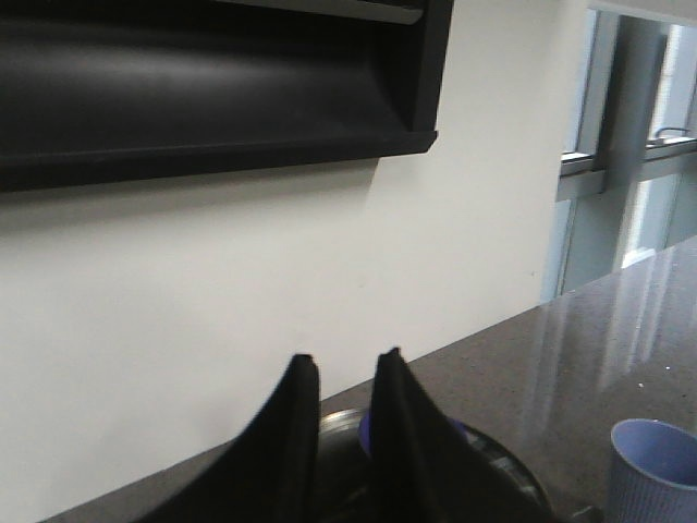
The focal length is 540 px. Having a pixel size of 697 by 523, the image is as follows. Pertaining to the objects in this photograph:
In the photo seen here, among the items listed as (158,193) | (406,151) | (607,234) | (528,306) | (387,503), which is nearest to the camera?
(387,503)

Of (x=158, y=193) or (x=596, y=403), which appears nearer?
(x=158, y=193)

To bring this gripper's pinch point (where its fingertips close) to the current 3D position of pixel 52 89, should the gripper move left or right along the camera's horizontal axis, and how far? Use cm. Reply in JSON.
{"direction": "left", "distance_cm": 18.0}

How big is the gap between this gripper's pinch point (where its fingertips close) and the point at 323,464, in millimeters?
280

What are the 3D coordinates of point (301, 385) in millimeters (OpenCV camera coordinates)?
(-8, 25, 94)

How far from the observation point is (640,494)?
42.0 centimetres

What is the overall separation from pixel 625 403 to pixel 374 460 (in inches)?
26.61

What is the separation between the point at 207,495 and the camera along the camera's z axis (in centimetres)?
6.3

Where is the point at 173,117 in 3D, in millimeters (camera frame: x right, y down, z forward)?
(-120, -84, 368)

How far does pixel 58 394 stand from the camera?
0.431 meters

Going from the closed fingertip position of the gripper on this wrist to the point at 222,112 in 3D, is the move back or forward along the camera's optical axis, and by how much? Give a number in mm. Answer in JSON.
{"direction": "forward", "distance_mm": 271}

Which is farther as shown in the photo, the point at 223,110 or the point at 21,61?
the point at 223,110

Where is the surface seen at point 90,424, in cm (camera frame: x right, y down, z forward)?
(-21.7, 15.5, 45.6)

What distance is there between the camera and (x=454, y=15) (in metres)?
0.570

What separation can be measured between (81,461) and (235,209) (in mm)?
250

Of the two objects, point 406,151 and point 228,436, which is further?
point 228,436

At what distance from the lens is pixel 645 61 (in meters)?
1.510

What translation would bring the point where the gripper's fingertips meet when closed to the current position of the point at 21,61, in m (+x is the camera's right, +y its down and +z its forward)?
(-0.194, -0.139, 0.206)

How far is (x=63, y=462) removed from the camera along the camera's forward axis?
1.480ft

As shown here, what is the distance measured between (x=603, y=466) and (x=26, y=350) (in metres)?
0.550

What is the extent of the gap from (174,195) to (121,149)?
99 mm

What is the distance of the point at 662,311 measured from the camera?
3.003 feet

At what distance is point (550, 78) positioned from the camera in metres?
0.721

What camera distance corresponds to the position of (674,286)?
1.026 m

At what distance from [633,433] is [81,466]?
0.476 meters

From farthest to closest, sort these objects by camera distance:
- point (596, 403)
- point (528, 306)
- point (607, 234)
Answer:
point (607, 234), point (528, 306), point (596, 403)

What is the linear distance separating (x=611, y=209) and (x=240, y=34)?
1.533 metres
